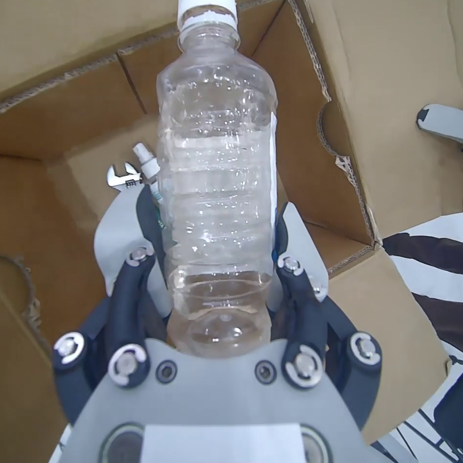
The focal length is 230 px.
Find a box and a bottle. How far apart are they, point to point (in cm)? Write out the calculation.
Box: at (45, 52), depth ≈ 15.1 cm
Bottle: at (217, 100), depth ≈ 9.6 cm
Offset in the image plane ≈ 13.4 cm
Depth offset = 15.1 − 9.6 = 5.5 cm
Distance = √(offset in the image plane² + depth offset²) = √(13.4² + 5.5²) = 14.5 cm
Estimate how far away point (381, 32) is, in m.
0.171
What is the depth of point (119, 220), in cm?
10.1
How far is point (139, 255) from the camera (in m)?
0.090
